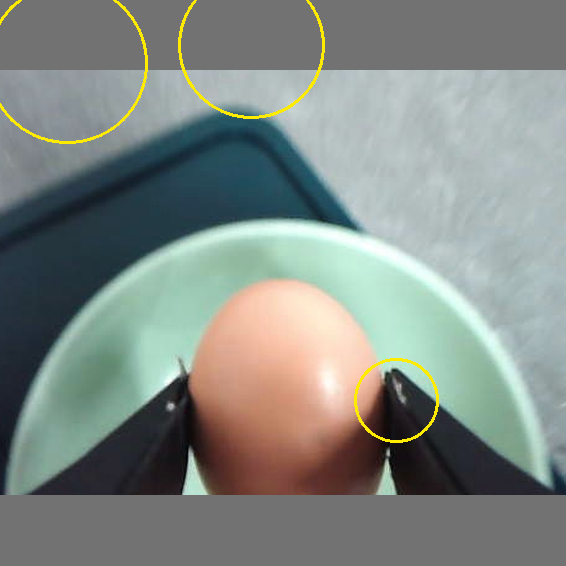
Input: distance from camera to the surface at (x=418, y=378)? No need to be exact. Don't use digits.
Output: eighteen centimetres
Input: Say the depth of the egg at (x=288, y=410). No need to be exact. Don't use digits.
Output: ten centimetres
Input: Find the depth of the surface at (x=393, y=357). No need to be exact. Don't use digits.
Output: eighteen centimetres
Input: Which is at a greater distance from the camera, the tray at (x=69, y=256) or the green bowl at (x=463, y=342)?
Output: the tray
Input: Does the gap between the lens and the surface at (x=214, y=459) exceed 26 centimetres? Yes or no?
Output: no
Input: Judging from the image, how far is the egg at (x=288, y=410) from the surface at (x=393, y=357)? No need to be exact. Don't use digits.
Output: nine centimetres
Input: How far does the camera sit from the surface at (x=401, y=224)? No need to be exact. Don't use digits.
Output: twenty-five centimetres
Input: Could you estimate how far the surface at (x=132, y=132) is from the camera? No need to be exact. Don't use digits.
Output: twenty-five centimetres
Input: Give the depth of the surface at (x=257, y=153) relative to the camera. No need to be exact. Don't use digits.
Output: twenty-five centimetres
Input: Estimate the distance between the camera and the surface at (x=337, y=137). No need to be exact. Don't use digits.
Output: twenty-six centimetres
